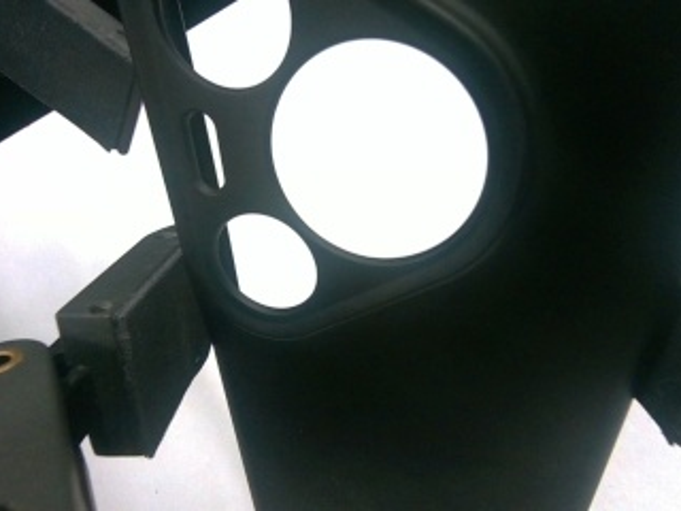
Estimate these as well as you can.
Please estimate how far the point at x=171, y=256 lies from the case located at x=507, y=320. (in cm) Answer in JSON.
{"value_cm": 5.8}

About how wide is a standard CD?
A standard CD is about 12 centimetres across.

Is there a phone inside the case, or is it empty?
It looks empty.

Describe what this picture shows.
A dark phone case with camera cutouts fills much of the view, seen close up against a bright white background. Black gripper parts come in from the left, and another dark part shows at the right edge.

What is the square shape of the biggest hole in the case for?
The biggest hole is round rather than square, and it looks like a camera cutout.

